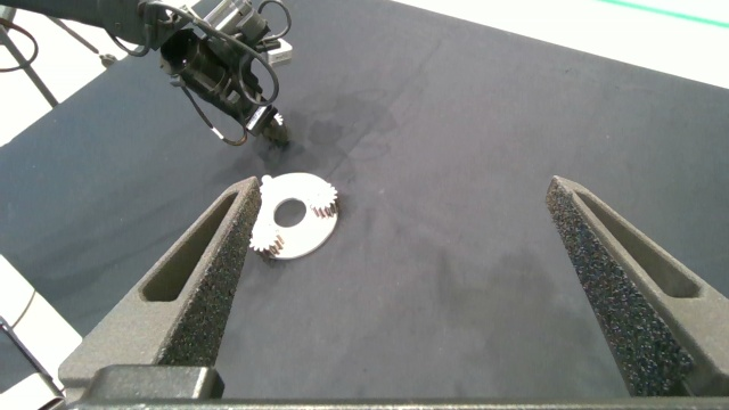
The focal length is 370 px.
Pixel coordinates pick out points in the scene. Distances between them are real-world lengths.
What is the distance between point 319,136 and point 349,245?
0.208 m

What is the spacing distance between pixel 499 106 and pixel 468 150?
106 millimetres

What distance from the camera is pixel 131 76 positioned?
75.8cm

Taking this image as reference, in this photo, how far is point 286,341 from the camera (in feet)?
1.454

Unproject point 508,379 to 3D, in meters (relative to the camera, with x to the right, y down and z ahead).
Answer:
(0.149, 0.187, 0.395)

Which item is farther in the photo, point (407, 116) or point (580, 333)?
point (407, 116)

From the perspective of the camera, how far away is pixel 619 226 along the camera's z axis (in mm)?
97

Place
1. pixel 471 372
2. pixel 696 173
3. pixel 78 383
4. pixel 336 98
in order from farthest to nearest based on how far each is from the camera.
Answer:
pixel 336 98 → pixel 696 173 → pixel 471 372 → pixel 78 383

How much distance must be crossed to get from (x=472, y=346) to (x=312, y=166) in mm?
341

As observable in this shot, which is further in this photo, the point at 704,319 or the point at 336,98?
the point at 336,98

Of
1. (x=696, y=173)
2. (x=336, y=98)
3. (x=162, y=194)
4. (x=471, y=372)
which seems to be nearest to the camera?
(x=471, y=372)

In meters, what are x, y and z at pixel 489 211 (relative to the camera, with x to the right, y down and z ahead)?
(0.163, 0.007, 0.502)

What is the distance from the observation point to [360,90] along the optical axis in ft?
2.146

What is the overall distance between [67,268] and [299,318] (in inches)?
14.39

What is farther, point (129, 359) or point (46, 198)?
point (46, 198)

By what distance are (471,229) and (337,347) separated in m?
0.227

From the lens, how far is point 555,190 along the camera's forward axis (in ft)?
0.396

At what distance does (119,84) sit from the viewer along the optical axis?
74.9 centimetres

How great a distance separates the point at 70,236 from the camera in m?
0.565

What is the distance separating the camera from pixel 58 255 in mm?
548

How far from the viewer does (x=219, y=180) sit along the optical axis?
58.7cm

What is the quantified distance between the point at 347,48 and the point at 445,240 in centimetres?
44.6

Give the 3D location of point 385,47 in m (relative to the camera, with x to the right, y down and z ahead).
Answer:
(0.031, -0.304, 0.707)
